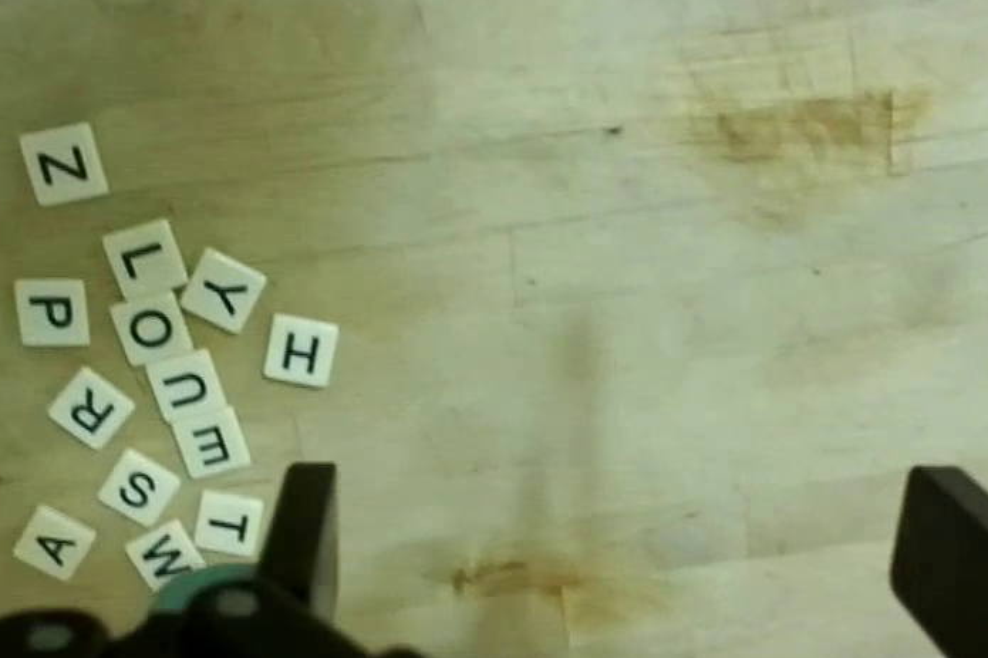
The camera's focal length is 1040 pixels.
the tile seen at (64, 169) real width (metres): 0.019
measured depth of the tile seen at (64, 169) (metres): 0.277
